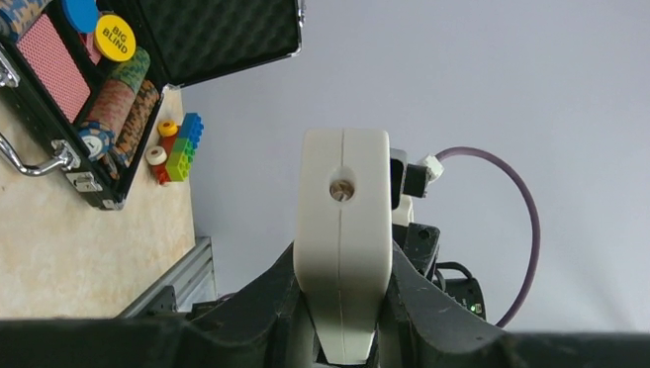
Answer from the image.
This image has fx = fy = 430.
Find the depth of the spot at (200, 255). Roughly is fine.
83 cm
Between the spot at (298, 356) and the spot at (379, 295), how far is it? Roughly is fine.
2 cm
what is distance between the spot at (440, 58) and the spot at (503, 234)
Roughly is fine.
38 cm
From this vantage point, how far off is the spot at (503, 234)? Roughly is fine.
86 cm
